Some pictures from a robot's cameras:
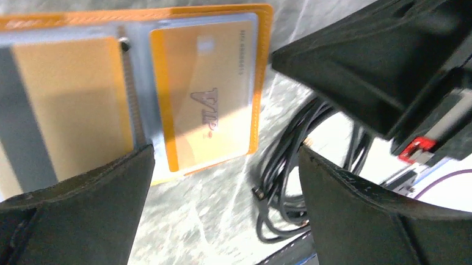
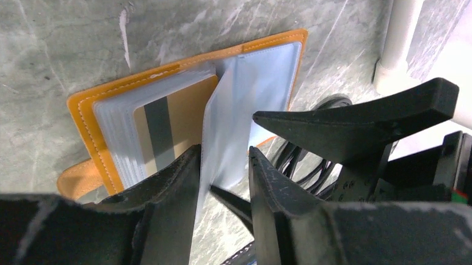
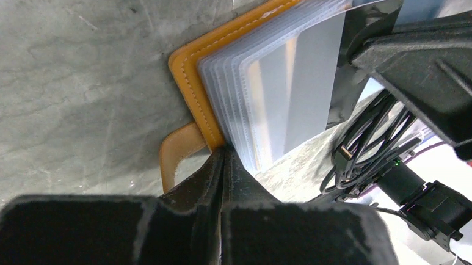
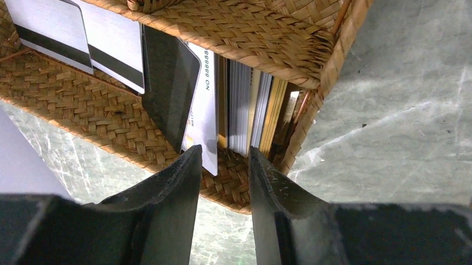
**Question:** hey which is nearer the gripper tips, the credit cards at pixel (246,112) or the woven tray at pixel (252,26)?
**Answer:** credit cards

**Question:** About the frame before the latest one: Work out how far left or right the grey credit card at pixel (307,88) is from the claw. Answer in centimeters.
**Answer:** 4.1 right

